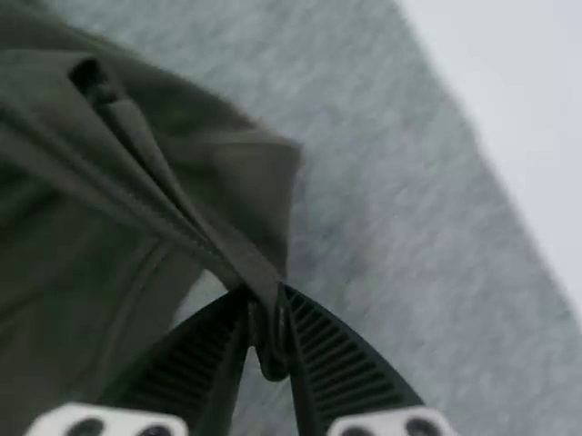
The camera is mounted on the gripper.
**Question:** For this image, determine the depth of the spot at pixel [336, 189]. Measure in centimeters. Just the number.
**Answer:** 25.1

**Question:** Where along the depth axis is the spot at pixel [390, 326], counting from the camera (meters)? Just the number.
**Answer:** 0.275

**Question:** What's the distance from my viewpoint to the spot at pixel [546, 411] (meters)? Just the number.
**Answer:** 0.374

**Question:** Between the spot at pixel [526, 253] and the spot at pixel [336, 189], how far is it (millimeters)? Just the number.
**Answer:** 205

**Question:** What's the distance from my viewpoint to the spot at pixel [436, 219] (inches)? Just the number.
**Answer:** 11.6

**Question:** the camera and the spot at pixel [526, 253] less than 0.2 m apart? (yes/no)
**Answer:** No

